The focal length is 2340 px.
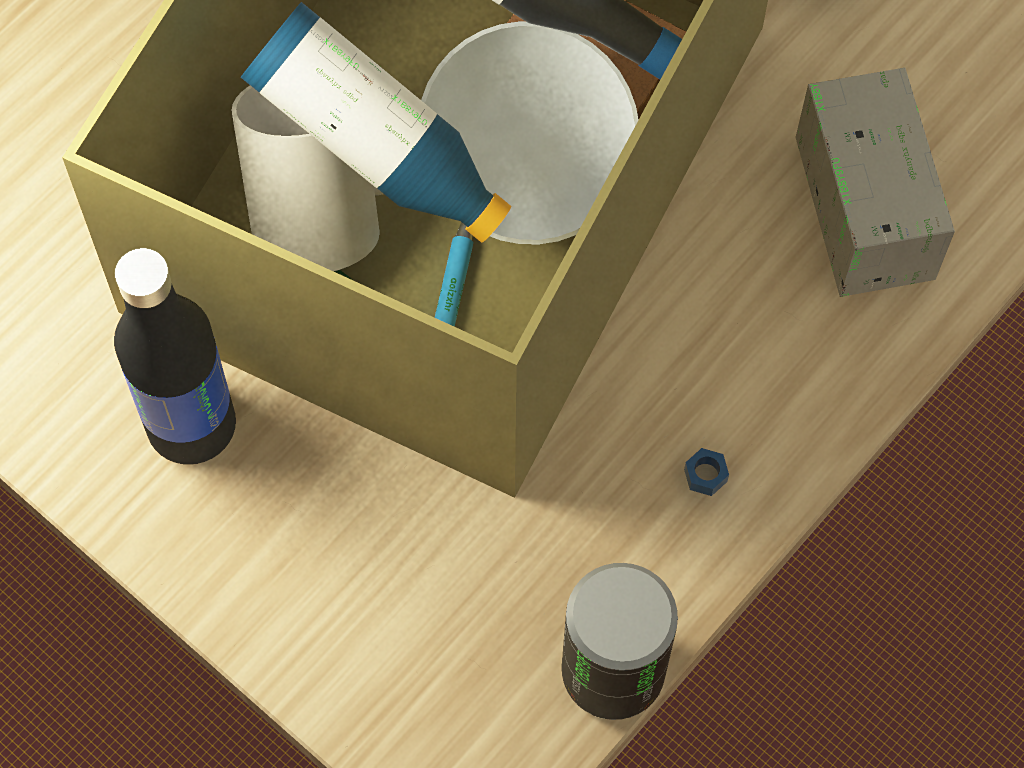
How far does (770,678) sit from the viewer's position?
2365mm

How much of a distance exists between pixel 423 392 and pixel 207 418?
0.483 ft

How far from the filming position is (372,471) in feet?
5.05

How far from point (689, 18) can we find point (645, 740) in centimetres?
91.0

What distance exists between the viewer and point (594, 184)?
1573mm

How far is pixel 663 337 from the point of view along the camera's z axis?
5.179 ft

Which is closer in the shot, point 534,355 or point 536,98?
point 534,355

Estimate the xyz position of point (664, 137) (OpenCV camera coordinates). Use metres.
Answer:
(0.096, -0.156, 1.474)

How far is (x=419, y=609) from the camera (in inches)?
59.18

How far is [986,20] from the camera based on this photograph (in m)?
1.68

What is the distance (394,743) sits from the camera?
4.820ft

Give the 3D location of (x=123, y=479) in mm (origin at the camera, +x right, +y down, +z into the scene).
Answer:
(-256, 63, 1537)

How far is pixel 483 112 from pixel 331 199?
13.3 centimetres

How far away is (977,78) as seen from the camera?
1658 mm

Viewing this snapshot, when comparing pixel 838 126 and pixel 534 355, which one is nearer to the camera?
pixel 534 355

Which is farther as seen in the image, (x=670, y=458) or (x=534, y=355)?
(x=670, y=458)

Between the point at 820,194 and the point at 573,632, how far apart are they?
393 millimetres

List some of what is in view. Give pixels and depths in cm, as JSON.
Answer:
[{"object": "marker", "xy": [454, 276], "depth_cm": 157.6}, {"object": "box", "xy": [873, 182], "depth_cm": 154.0}]
